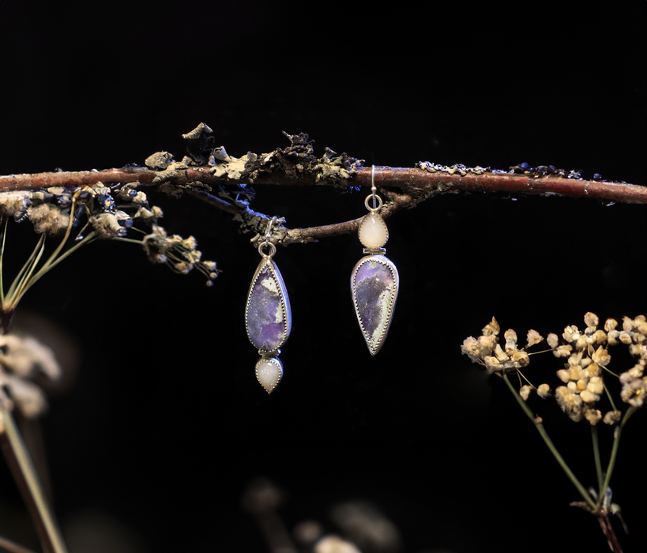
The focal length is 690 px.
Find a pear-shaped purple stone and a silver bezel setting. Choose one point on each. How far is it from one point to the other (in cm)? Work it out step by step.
Pear-shaped purple stone: pixel (268, 308), depth: about 18.1 cm
Silver bezel setting: pixel (389, 306), depth: about 17.9 cm
Difference across the image: about 3.2 cm
Depth difference = 18.1 - 17.9 = 0.2 cm
Straight-line distance = sqrt(difference across the image^2 + depth difference^2) = sqrt(3.2^2 + 0.2^2) = 3.2 cm
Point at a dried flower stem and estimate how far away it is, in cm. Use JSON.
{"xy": [550, 444], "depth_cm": 18.0}
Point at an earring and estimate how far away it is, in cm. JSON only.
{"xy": [374, 276], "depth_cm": 17.8}
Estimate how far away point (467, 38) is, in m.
0.181
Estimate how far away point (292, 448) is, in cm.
18.7
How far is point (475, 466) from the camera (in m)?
0.182
